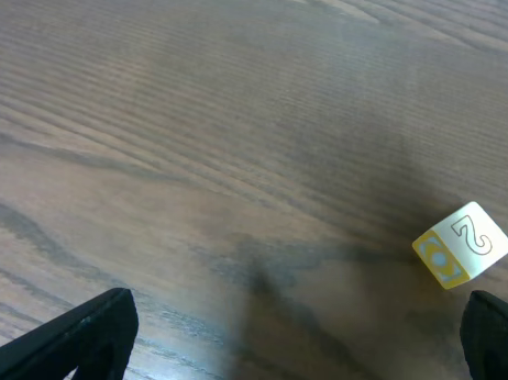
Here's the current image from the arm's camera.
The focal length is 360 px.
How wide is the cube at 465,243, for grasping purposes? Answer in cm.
The cube at 465,243 is approximately 4.0 cm in width.

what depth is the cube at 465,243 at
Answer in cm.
The cube at 465,243 lies at roughly 17.1 cm from the camera.

